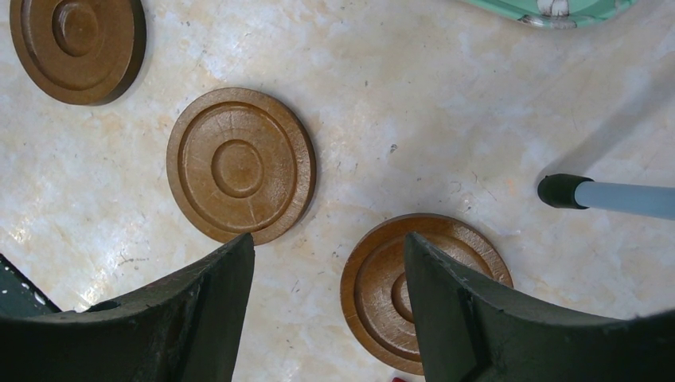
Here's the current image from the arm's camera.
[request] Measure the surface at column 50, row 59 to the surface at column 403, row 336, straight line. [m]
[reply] 0.329
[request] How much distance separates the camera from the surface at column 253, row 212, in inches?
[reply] 9.5
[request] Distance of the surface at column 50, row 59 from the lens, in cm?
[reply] 25.7
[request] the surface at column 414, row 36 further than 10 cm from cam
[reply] Yep
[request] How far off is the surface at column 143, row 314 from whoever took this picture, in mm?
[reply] 65
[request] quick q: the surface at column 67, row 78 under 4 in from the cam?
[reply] Nope
